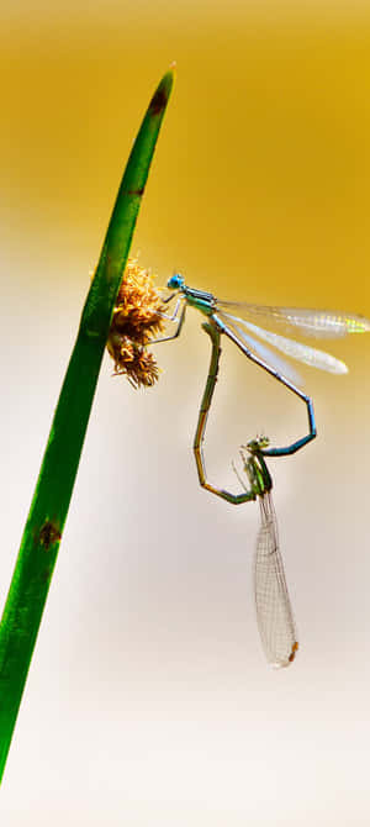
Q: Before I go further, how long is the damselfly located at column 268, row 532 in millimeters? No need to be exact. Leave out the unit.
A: 42
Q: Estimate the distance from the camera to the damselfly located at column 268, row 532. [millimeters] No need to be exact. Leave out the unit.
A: 131
